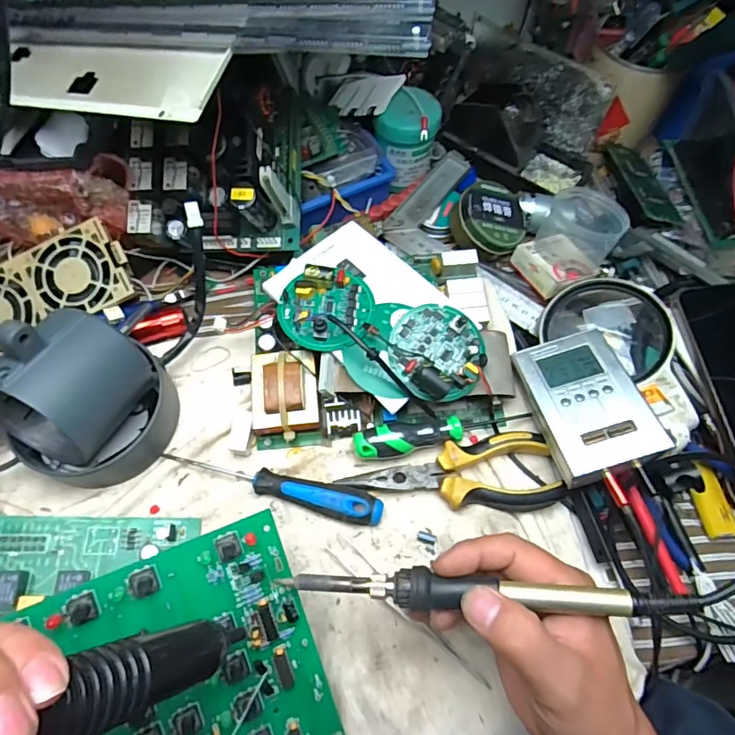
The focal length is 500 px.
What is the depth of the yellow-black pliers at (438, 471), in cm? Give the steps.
Edges: (335, 481), (550, 455)
Real span across the view ≈ 15.1 cm
Span in pixels = sqrt((550 - 335)^2 + (481 - 455)^2) = 217 px
Distance from the camera = focal length * real span / span in pixels = 500 * 15.1 / 217 = 34.8 cm
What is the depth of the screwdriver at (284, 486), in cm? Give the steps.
Edges: (161, 455), (382, 512)
Real span across the view ≈ 16.2 cm
Span in pixels = sqrt((382 - 161)^2 + (512 - 455)^2) = 228 px
Distance from the camera = focal length * real span / span in pixels = 500 * 16.2 / 228 = 35.5 cm
